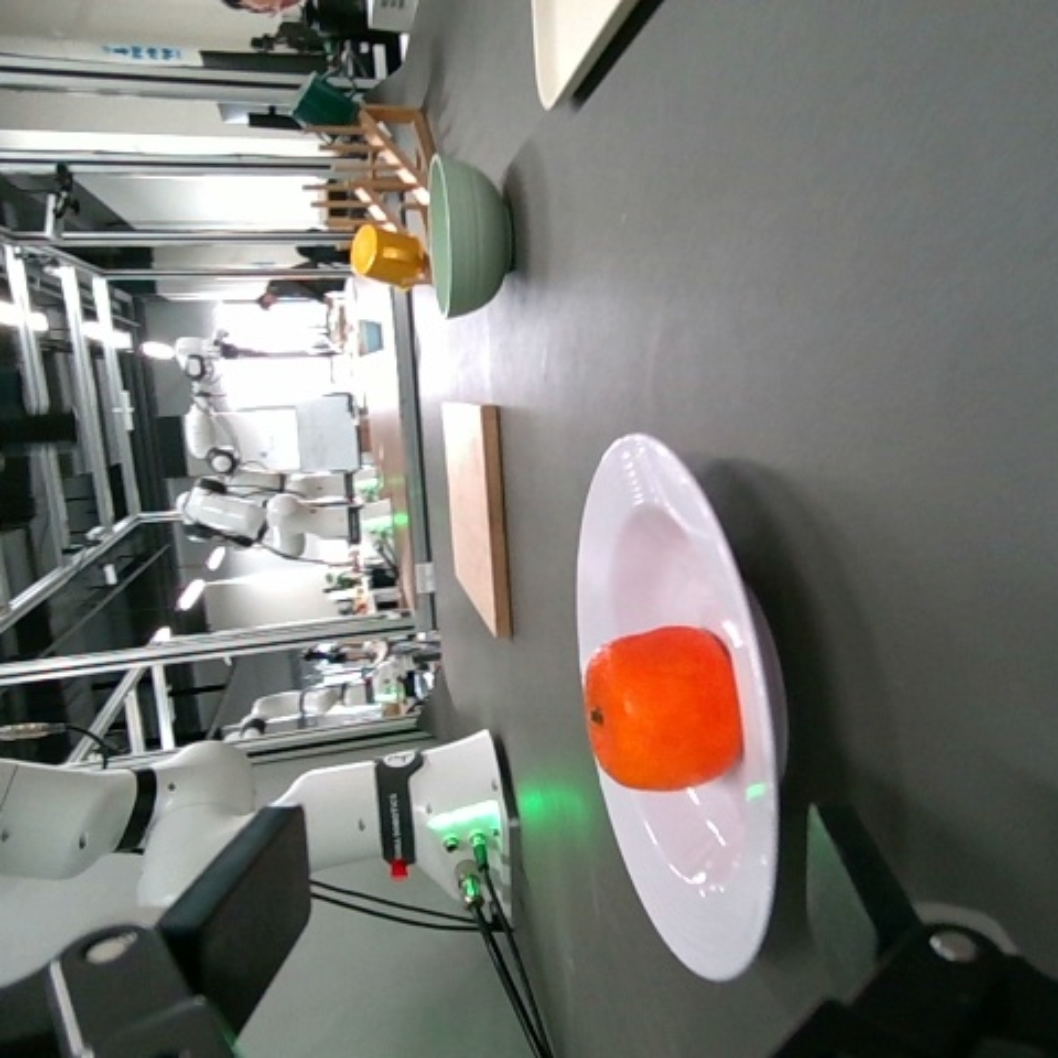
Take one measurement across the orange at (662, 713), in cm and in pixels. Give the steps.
Real size ≈ 6.2 cm
Edges: (649, 631), (675, 788)
Apparent size = √((675 − 649)² + (788 − 631)²) = 159 px
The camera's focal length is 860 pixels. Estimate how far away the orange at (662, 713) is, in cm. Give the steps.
Distance = focal length × real size ÷ apparent size = 860 × 6.2 ÷ 159 = 33.5 cm
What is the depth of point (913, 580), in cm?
23.8
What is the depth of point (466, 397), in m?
1.01
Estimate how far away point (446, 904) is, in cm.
102.1
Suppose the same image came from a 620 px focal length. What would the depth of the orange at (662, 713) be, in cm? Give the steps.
Distance = focal length × real size ÷ apparent size = 620 × 6.2 ÷ 159 = 24.2 cm
